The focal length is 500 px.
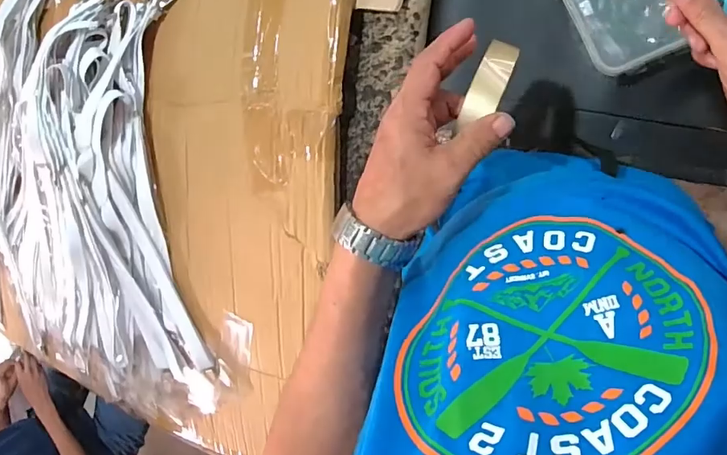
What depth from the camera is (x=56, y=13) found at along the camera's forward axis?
0.659 m

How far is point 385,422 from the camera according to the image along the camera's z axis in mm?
251

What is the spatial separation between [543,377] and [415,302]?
0.421 ft

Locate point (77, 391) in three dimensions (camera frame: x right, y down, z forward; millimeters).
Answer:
(-742, 419, 1054)

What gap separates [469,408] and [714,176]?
0.427 m

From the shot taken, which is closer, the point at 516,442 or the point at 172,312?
the point at 516,442

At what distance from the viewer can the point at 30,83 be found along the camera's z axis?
0.581 m

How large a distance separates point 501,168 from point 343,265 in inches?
9.71

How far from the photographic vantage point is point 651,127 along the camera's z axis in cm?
48.0

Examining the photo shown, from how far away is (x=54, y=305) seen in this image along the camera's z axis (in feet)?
2.505

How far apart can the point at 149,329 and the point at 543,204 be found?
2.044 feet

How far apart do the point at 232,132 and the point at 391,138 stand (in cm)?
33.6

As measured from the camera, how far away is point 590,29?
0.428 m

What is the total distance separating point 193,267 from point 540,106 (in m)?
0.503

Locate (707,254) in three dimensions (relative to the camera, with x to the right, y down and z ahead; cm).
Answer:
(22.9, 2.2, 27.3)

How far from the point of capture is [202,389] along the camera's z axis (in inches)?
27.94

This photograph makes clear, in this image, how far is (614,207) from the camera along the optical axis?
314mm

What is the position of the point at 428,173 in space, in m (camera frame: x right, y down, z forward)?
(0.041, -0.035, 0.313)

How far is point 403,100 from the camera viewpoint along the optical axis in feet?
1.030
